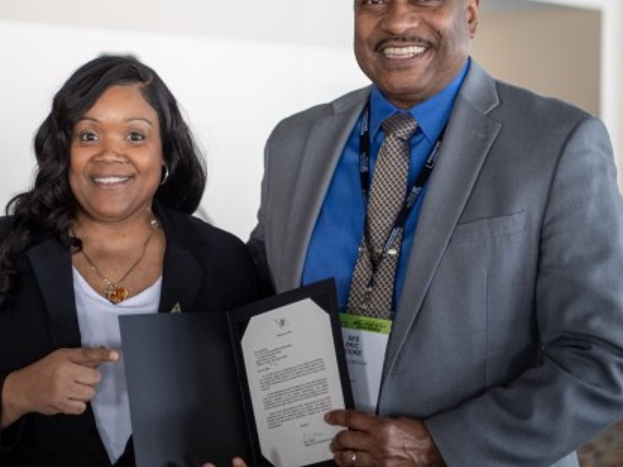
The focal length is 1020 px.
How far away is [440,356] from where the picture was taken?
1.87 metres

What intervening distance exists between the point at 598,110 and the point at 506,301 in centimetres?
1629

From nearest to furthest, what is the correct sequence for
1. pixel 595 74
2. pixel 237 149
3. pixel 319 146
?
1. pixel 319 146
2. pixel 237 149
3. pixel 595 74

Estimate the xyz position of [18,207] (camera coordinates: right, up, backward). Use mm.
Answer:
(-595, 52, -2053)

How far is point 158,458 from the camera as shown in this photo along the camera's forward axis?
184cm

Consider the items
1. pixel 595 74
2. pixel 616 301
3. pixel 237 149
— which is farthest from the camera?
pixel 595 74

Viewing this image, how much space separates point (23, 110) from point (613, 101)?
41.7ft

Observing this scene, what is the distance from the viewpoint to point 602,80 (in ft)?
56.7

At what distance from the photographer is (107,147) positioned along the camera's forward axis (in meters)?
2.02

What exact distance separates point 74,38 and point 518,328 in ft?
19.7

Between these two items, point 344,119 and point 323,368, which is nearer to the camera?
point 323,368

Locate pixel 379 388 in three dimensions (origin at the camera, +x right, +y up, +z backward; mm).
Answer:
(125, -286, -1915)

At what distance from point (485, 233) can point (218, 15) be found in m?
6.57

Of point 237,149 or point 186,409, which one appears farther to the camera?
point 237,149

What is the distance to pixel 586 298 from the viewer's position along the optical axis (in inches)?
69.1

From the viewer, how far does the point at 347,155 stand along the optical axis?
216cm

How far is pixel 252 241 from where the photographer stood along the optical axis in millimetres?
2357

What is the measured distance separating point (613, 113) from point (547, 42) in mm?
1642

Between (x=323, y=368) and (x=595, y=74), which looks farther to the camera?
(x=595, y=74)

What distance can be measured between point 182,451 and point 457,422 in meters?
0.50

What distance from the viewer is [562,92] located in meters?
17.5

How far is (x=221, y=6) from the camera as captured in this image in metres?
8.13

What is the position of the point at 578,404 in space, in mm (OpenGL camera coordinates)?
(452, -289, -1768)
